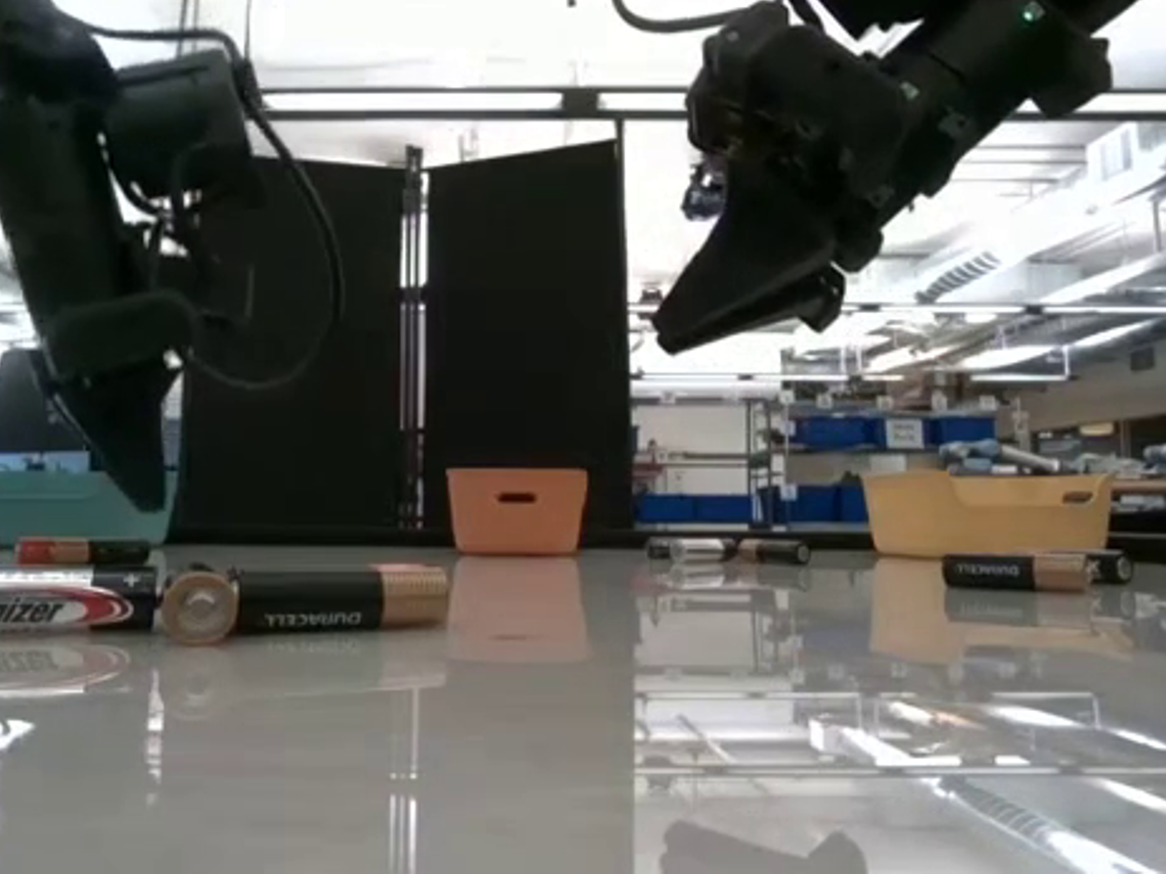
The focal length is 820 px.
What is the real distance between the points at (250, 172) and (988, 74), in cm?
34.3
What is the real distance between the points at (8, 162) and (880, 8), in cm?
40.8
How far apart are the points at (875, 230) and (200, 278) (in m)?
0.328
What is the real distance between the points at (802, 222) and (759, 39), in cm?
8.6
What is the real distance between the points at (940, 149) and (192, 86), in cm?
34.6
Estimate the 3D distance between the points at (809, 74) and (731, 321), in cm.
11.9
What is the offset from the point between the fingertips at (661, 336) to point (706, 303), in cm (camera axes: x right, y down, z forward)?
1.4, -1.2, -2.2
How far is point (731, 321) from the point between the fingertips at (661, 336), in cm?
3.5
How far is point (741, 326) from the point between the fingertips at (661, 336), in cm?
3.9
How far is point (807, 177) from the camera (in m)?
0.322
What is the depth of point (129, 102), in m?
0.402
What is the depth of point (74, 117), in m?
0.406
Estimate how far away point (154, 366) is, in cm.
39.8
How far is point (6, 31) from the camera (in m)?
0.388
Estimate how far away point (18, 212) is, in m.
0.396
